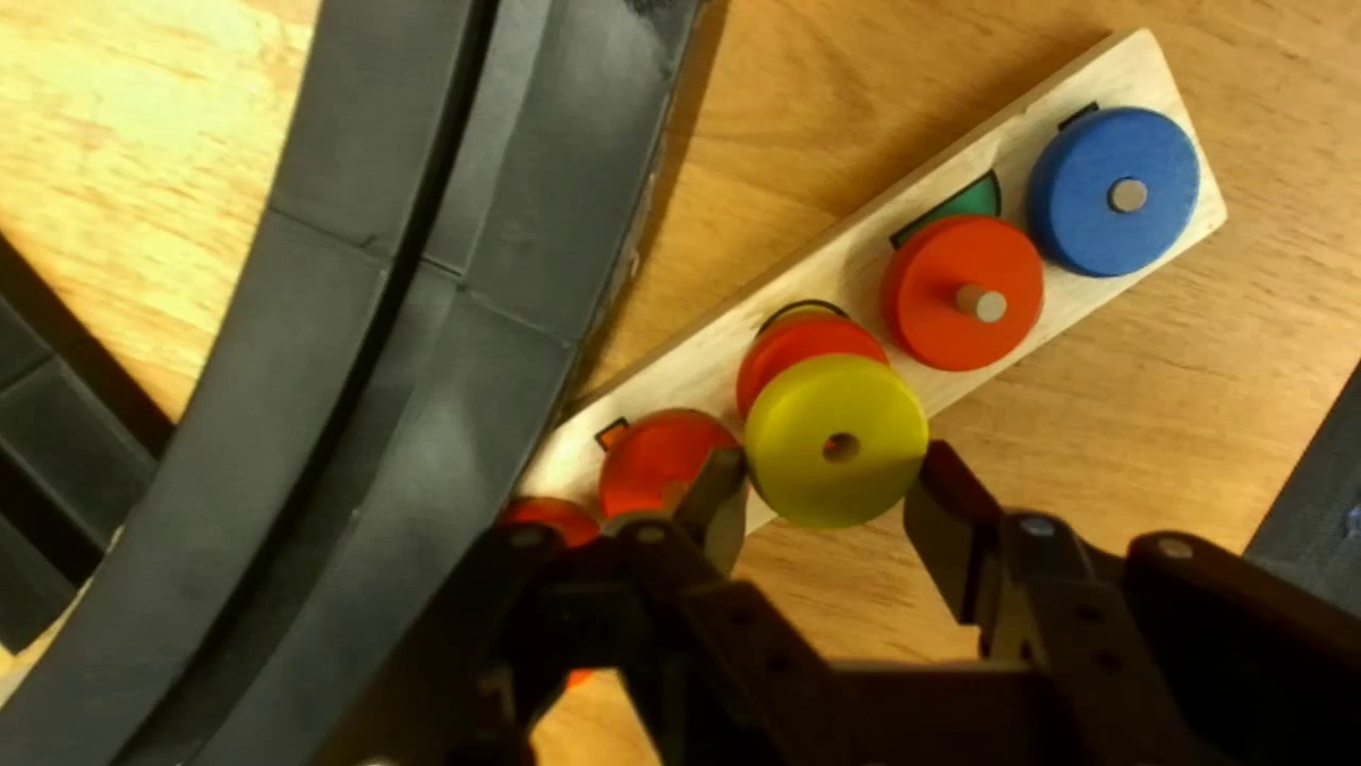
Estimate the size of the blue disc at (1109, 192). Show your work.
Physical size ≈ 3.7 cm
Edge pixels: (1027, 192), (1197, 192)
Size in the image = 1197 - 1027 = 170 px
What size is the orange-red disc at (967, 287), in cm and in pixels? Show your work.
Physical size ≈ 3.5 cm
Edge pixels: (905, 350), (1022, 233)
Size in the image = sqrt((1022 - 905)^2 + (350 - 233)^2) = 165 px
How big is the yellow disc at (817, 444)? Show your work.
Physical size ≈ 3.6 cm
Edge pixels: (749, 462), (925, 418)
Size in the image = sqrt((925 - 749)^2 + (462 - 418)^2) = 181 px
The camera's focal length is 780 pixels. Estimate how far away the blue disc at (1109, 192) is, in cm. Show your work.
Distance from the camera = focal length * physical size / size in the image = 780 * 3.7 / 170 = 17.0 cm
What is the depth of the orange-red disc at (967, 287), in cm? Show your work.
Distance from the camera = focal length * physical size / size in the image = 780 * 3.5 / 165 = 16.5 cm
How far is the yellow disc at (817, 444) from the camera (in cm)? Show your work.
Distance from the camera = focal length * physical size / size in the image = 780 * 3.6 / 181 = 15.5 cm
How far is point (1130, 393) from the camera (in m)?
0.22
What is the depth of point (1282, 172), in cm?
20.3
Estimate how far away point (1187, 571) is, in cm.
11.3
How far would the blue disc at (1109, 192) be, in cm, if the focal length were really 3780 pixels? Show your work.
Distance from the camera = focal length * physical size / size in the image = 3780 * 3.7 / 170 = 82.3 cm
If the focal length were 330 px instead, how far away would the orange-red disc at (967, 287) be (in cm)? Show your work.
Distance from the camera = focal length * physical size / size in the image = 330 * 3.5 / 165 = 7.0 cm
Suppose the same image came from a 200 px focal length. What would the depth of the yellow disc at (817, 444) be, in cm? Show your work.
Distance from the camera = focal length * physical size / size in the image = 200 * 3.6 / 181 = 4.0 cm
